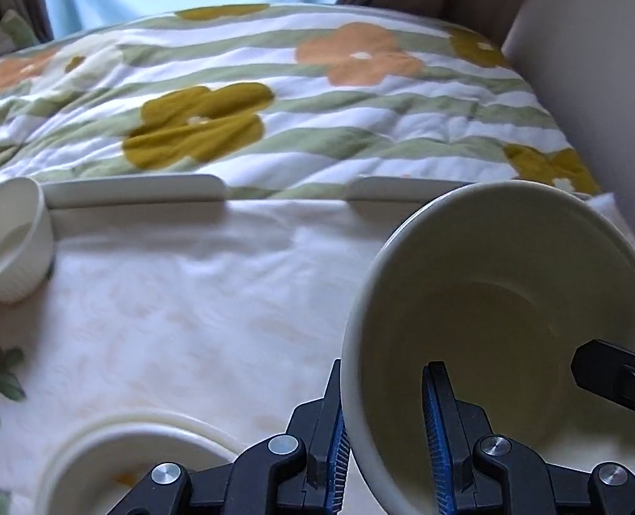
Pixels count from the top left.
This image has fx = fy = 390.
Query: The point at (106, 155) is how far from the camera, in millimeters? Just the number.
Result: 626
Query: Using depth, how far is the large cream bowl @ (516, 317) from the point at (497, 344), in millimeters? Just the number.
Result: 13
Query: Find a bed. Give the pixel, then the depth in millimeters.
Result: (239, 96), 728 millimeters
Query: How far away does the point at (152, 53) sit from the point where this was shot, in millimeters? Just the number.
Result: 802
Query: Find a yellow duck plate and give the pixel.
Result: no yellow duck plate in view
